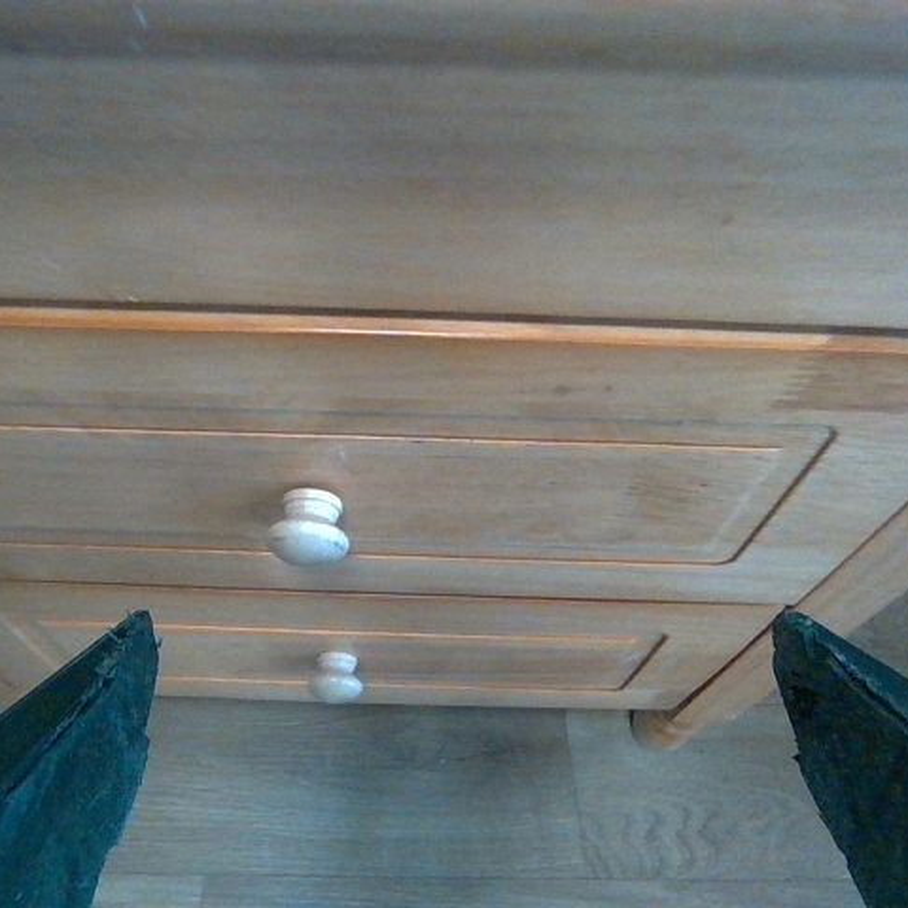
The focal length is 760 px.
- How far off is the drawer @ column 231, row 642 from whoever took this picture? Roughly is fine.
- 35 cm
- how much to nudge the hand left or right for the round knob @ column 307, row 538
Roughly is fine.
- left 3 cm
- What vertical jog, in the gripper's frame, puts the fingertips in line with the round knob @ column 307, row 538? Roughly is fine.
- down 6 cm
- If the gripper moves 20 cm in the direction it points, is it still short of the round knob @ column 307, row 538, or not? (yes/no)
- no
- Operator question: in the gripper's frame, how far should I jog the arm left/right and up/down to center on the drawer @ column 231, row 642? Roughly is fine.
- left 8 cm, down 18 cm
